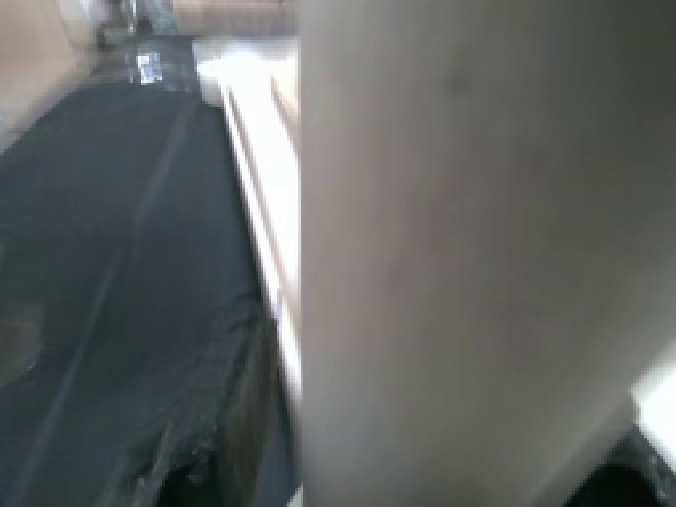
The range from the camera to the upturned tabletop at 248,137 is 0.304m.
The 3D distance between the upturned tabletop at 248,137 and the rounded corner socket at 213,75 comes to 0.130m.
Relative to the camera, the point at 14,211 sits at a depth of 0.250m.
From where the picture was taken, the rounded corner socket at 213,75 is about 0.392m away.
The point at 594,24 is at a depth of 0.040m.
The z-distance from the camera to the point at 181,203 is 0.265m.
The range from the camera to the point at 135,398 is 0.171m.
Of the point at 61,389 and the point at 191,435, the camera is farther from the point at 61,389.
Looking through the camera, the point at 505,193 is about 0.047m away.
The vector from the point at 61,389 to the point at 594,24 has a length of 0.205m.
